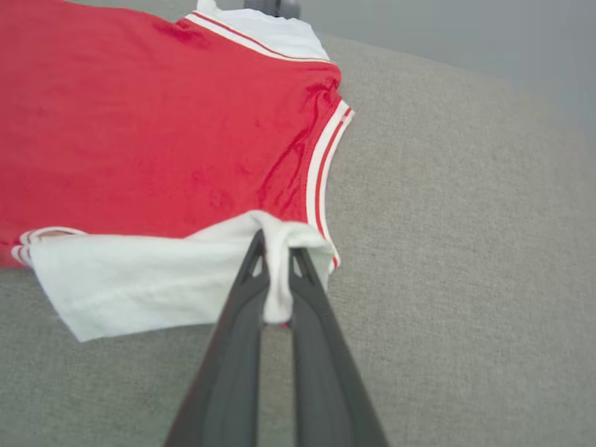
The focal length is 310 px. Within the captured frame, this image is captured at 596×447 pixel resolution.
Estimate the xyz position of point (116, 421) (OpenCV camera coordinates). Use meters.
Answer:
(-0.104, 0.114, 0.166)

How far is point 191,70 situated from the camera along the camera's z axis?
27.2cm

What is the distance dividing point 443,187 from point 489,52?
0.48 metres

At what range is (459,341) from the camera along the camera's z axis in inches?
8.46

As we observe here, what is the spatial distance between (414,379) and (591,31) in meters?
0.65

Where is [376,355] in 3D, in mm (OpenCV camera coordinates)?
(51, 86, 201)

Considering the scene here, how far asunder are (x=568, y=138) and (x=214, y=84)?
0.37m

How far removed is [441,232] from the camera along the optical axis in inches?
9.63

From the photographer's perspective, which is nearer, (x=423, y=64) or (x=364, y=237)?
(x=364, y=237)

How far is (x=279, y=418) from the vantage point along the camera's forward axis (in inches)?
7.07

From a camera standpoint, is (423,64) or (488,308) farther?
(423,64)

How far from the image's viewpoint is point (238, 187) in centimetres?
22.5

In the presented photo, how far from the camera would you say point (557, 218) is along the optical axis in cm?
27.7

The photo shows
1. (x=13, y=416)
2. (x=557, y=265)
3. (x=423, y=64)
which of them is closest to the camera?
(x=13, y=416)

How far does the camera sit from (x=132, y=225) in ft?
0.66

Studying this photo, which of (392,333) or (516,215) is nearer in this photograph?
(392,333)

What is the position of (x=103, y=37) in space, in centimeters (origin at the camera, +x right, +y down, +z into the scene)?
(-18.8, -18.1, 27.7)

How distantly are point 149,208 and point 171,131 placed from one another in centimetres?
7.0

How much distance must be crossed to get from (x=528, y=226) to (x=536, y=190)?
0.04m

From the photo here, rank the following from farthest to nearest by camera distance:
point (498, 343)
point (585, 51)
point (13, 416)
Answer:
point (585, 51) → point (498, 343) → point (13, 416)

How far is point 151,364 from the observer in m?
0.18

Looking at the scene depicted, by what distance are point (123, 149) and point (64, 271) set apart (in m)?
0.14

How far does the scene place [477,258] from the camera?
242 millimetres
